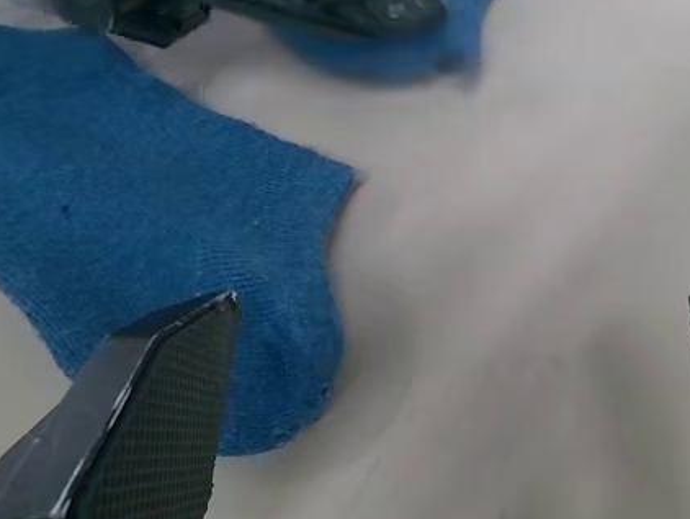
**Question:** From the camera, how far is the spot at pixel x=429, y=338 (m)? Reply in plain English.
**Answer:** From the lens, the spot at pixel x=429, y=338 is about 0.149 m away.

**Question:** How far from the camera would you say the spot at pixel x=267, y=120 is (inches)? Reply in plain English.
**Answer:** The z-distance from the camera to the spot at pixel x=267, y=120 is 7.5 in.

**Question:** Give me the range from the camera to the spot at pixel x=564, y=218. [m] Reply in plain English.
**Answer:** The spot at pixel x=564, y=218 lies at roughly 0.164 m from the camera.

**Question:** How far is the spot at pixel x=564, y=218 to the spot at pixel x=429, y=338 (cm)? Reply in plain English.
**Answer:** The distance separating the spot at pixel x=564, y=218 and the spot at pixel x=429, y=338 is roughly 5.0 cm.

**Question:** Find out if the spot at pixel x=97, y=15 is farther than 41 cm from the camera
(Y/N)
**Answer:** N.

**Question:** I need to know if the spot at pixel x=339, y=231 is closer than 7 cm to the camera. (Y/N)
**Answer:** N.

